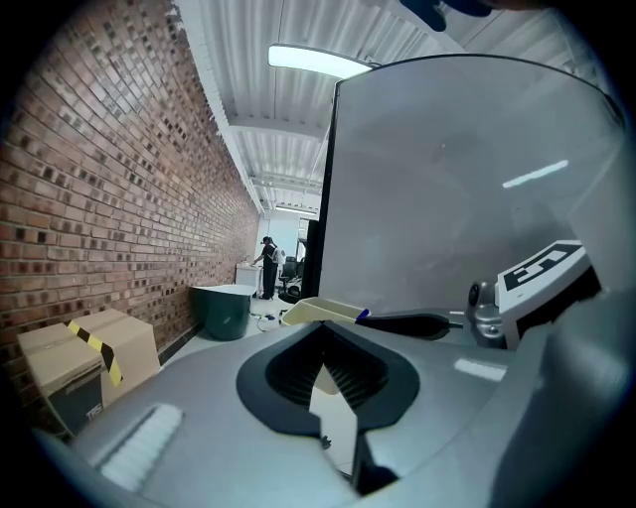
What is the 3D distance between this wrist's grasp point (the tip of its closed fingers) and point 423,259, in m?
0.189

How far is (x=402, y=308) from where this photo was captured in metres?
0.213

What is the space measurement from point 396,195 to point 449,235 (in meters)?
0.114

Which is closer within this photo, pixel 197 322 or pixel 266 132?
pixel 197 322

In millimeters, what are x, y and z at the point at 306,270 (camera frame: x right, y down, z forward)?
(-25, 40, 319)

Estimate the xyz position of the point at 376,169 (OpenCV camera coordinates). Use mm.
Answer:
(119, -169, 272)

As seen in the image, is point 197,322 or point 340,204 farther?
point 197,322

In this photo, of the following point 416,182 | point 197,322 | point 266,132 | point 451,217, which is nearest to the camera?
point 451,217

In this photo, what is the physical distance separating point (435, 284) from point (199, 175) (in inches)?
76.20

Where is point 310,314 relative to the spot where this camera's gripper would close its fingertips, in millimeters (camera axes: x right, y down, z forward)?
(-21, 55, 139)

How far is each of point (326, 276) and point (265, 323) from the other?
7.448 feet

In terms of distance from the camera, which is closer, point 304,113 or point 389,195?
point 389,195

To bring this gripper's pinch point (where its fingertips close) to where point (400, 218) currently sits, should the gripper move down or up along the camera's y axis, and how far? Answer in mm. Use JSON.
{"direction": "up", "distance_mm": 110}

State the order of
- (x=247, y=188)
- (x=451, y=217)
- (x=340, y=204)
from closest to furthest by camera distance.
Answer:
(x=451, y=217) < (x=340, y=204) < (x=247, y=188)

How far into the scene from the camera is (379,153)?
0.887 ft

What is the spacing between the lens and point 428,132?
20.8 cm

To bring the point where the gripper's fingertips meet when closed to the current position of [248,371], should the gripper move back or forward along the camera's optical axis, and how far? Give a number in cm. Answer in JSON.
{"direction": "back", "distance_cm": 6.2}

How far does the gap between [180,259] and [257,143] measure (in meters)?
2.240

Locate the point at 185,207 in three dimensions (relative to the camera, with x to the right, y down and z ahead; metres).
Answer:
(-1.247, -0.415, 1.109)

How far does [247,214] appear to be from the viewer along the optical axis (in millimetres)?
3277

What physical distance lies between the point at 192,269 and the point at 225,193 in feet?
3.988

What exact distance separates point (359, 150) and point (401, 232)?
0.218 metres

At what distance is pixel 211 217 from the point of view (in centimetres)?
164.8

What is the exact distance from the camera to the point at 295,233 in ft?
12.438

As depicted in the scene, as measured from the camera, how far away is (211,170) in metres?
1.416

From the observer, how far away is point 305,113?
1.547 metres

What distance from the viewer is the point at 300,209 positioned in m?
3.703
